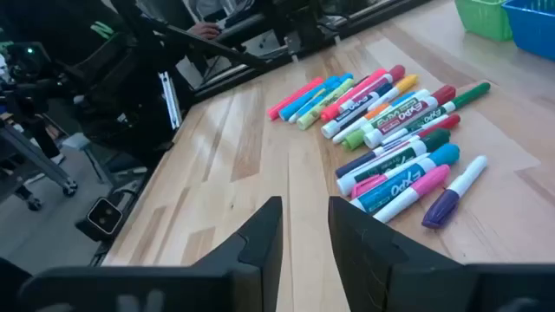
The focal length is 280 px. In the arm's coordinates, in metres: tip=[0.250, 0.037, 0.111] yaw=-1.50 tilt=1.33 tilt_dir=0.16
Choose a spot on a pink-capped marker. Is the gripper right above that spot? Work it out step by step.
Pink-capped marker: at (422, 186)
Going straight down, the gripper lands: below the image
Gap right in the image ≈ 0.076 m
Gap up in the image ≈ 0.106 m
Image right, in the arm's axes = (cos(yaw), sin(yaw)) = (cos(-1.50), sin(-1.50)) = (0.071, -0.997)
Image up, in the arm's axes = (-sin(yaw), cos(yaw)) = (0.997, 0.071)
Move = gap right * image right + gap up * image up = 0.076 * (0.071, -0.997) + 0.106 * (0.997, 0.071) = (0.111, -0.068) m
Target = tip + move = (0.250, 0.037) + (0.111, -0.068) = (0.361, -0.031) m
Distance to move = sqrt(0.111^2 + (-0.068)^2) = 0.130 m
Lined up (within 0.02 m)? 0.130 >= 0.02, so no
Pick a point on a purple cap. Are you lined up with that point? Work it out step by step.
Purple cap: at (444, 206)
Going straight down, the gripper lands: below the image
Gap right in the image ≈ 0.082 m
Gap up in the image ≈ 0.079 m
Image right, in the arm's axes = (cos(yaw), sin(yaw)) = (cos(-1.50), sin(-1.50)) = (0.071, -0.997)
Image up, in the arm's axes = (-sin(yaw), cos(yaw)) = (0.997, 0.071)
Move = gap right * image right + gap up * image up = 0.082 * (0.071, -0.997) + 0.079 * (0.997, 0.071) = (0.085, -0.076) m
Target = tip + move = (0.250, 0.037) + (0.085, -0.076) = (0.335, -0.039) m
Distance to move = sqrt(0.085^2 + (-0.076)^2) = 0.114 m
Lined up (within 0.02 m)? 0.114 >= 0.02, so no
